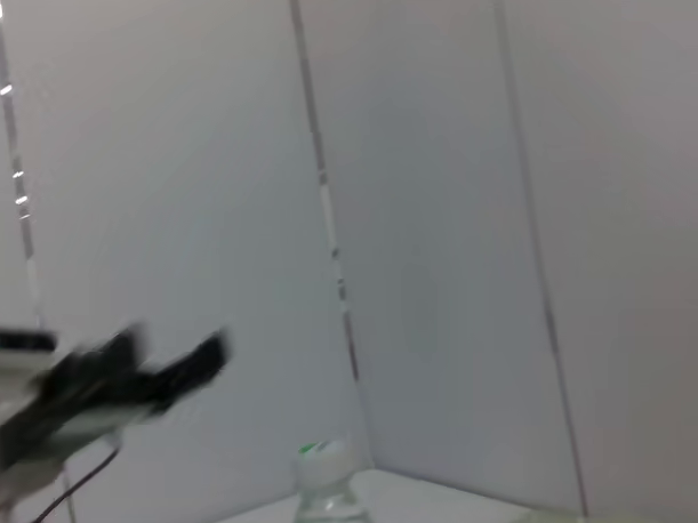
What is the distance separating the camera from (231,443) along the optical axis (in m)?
0.912

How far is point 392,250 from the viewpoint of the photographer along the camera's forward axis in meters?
0.881

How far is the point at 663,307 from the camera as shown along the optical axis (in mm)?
567

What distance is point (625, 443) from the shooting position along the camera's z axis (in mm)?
620

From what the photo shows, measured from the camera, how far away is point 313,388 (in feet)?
3.193

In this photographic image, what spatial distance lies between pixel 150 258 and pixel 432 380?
0.384 metres

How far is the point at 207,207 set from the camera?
2.998ft

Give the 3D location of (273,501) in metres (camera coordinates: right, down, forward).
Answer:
(-0.100, 0.320, 0.927)

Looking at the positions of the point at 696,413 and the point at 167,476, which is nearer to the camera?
the point at 696,413

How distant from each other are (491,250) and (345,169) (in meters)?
0.294

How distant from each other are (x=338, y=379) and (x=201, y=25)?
521mm

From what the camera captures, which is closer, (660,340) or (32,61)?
(660,340)

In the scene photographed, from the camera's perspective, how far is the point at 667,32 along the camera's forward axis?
532mm

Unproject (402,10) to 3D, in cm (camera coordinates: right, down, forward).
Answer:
(6.2, -28.8, 79.8)

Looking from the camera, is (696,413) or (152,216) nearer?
(696,413)

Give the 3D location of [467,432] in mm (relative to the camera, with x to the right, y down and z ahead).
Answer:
(139, 199, 808)

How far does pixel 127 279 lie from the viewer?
86.0 centimetres

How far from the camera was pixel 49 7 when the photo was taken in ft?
2.769

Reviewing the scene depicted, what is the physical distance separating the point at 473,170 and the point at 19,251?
0.523 meters

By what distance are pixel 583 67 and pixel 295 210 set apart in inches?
18.70

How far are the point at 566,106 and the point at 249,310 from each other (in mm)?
497
